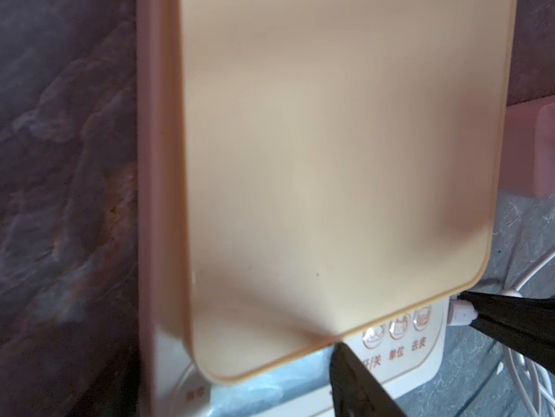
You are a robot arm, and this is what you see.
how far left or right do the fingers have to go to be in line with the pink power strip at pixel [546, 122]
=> Right: 153 millimetres.
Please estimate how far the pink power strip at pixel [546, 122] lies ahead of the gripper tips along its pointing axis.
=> 86 millimetres.
